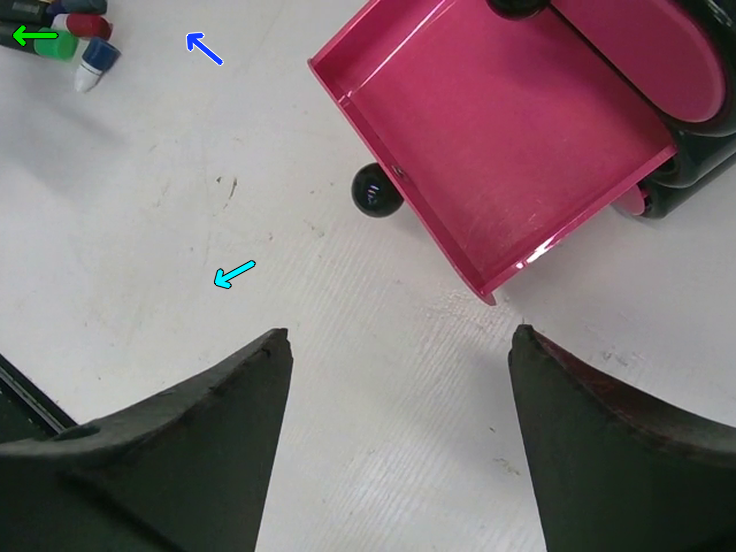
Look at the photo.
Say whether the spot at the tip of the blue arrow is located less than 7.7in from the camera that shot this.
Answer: No.
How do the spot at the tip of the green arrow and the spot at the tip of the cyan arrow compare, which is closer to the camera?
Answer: spot at the tip of the cyan arrow
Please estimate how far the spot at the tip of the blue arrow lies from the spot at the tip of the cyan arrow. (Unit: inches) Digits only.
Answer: 9.0
